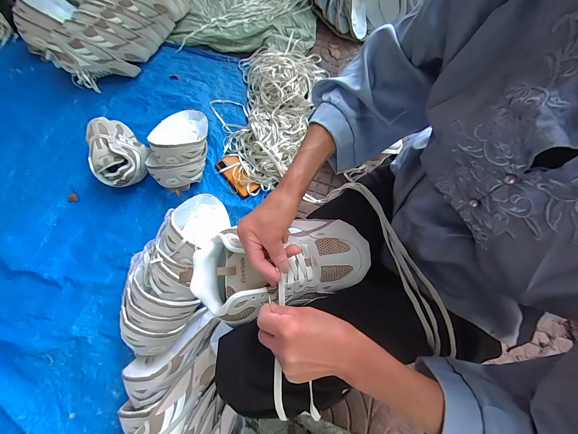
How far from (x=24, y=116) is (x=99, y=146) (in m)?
0.436

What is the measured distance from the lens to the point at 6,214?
0.750 metres

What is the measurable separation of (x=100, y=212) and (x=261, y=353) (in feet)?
2.469

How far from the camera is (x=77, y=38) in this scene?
31.55 inches

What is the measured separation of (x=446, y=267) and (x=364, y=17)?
121.5cm

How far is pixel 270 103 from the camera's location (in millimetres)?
878

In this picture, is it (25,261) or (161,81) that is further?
(161,81)

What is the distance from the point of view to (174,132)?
791mm

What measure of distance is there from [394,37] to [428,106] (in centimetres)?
9.3

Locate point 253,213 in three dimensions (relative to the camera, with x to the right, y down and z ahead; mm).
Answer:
(-41, -4, 292)

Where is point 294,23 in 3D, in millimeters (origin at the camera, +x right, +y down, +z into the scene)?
(23, -834, 1070)

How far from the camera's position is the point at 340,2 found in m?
1.037

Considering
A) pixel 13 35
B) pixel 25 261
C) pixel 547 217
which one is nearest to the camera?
pixel 547 217

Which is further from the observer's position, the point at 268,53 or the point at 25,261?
the point at 268,53

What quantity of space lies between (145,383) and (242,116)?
2.672ft

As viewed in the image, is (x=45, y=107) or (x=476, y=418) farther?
(x=45, y=107)

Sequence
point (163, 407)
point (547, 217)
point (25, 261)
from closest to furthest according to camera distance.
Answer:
1. point (547, 217)
2. point (163, 407)
3. point (25, 261)

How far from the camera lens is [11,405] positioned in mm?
568

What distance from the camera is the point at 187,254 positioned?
0.560 m

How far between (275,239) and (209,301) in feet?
0.462

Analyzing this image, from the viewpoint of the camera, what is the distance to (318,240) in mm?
353

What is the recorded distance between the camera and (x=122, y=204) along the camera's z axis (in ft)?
2.568

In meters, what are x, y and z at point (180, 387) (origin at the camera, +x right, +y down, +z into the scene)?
(-0.213, 0.334, 0.487)
